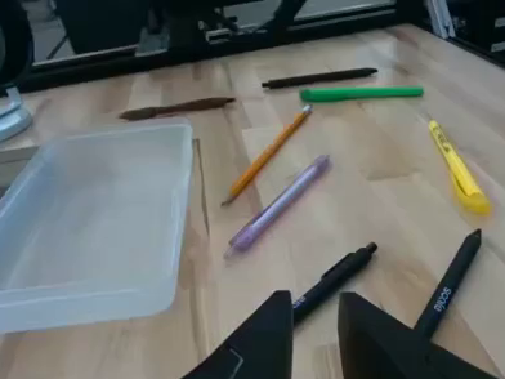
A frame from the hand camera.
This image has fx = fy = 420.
- Under the rule 'ignore the green pen @ <334, 94> unless it is the nearer of it and the yellow marker @ <472, 197> to the lens', is the green pen @ <334, 94> ignored?
- Yes
- If this photo were flipped horizontally, which side of the green pen @ <334, 94> would the yellow marker @ <472, 197> appear on, right or left?
- Left
- A bar sliding in from the left side of the image would reach which one last, the yellow marker @ <472, 197> or the orange pencil @ <240, 184>?
- The yellow marker
- Pushing the green pen @ <334, 94> over toward the orange pencil @ <240, 184>: left or right, camera view?
- Left
- Viewing this photo on a small screen that starts at the top and scrolls down, which of the lilac pen @ <260, 223> or the green pen @ <334, 94> comes into view first?
- The green pen
